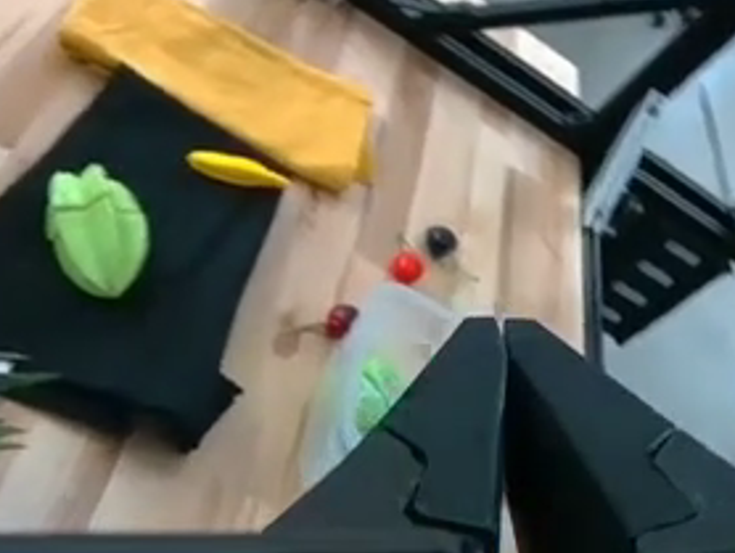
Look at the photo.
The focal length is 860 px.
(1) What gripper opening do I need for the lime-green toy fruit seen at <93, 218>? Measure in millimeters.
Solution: About 51 millimeters, judging by the image.
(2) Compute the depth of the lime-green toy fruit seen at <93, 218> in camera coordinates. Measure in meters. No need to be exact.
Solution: Close to 0.46 meters.
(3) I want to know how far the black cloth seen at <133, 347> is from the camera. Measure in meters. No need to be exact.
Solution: The camera is 0.46 meters from the black cloth seen at <133, 347>.
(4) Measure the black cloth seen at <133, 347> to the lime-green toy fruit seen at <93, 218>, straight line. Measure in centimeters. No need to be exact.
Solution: About 7 centimeters.
